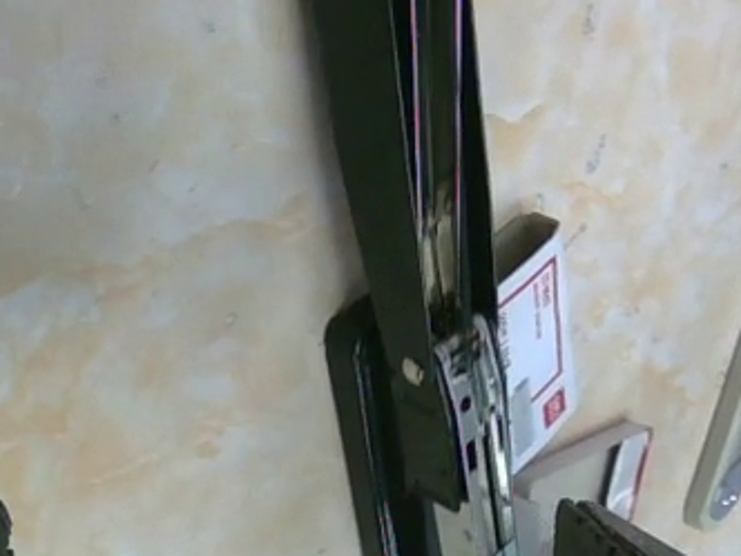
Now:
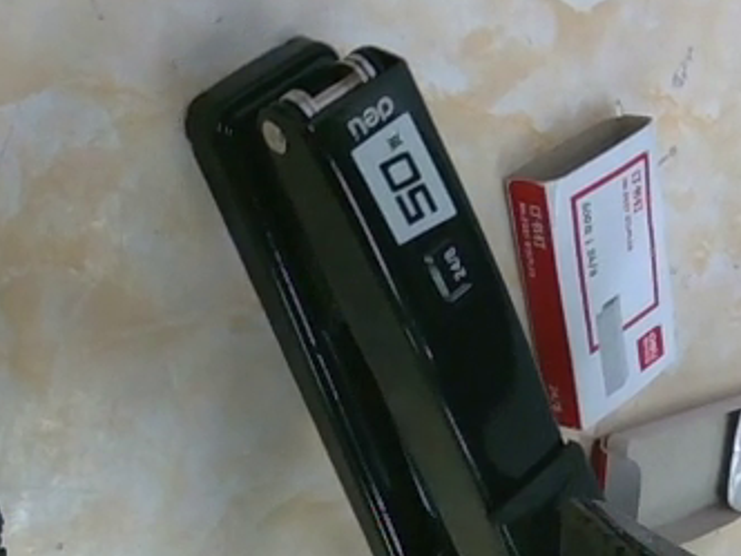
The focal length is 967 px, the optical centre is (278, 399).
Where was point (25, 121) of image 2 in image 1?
[15, 313]
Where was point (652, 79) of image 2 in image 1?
[569, 169]
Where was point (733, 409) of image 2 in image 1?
[615, 442]
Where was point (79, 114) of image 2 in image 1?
[64, 297]
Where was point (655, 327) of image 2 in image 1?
[557, 390]
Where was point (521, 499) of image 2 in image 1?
moved
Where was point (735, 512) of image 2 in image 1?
hidden
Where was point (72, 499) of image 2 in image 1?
out of view
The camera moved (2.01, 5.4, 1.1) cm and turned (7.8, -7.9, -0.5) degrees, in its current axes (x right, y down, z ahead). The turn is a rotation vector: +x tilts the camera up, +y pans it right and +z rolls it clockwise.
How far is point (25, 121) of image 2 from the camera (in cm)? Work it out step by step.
Match in image 1: (15, 313)
Lens distortion: small
Corrected for the turn = (15, 313) rotated by (-7.8, 7.9, 0.5) degrees = (155, 444)
Parallax in y = 444 − 121 = 323 px
Pixels from centre = 444 − 399 = 45 px
Depth = (focal length × move down − pixels from centre × move ahead) / parallax = (967 × 5.4 − 45 × 1.1) / 323 = (5221.8 − 49.5) / 323 = 5172.3 / 323 = 16.0 cm
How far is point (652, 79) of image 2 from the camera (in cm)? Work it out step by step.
Match in image 1: (569, 169)
Lens distortion: small
Corrected for the turn = (569, 169) rotated by (-7.8, 7.9, 0.5) degrees = (715, 300)
Parallax in y = 300 − 79 = 221 px
Pixels from centre = 300 − 399 = -99 px
Depth = (focal length × move down − pixels from centre × move ahead) / parallax = (967 × 5.4 − (-99) × 1.1) / 221 = (5221.8 − (-108.9)) / 221 = 5330.7 / 221 = 24.1 cm
